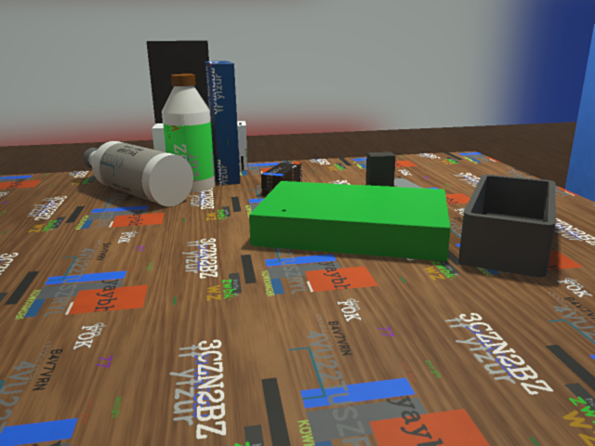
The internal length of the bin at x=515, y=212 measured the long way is 13.5 centimeters.
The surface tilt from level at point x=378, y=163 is 90 deg.
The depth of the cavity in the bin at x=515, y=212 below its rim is 4.1 centimeters.
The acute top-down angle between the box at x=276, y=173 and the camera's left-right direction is 70 deg.
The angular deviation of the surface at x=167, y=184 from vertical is 0 deg.
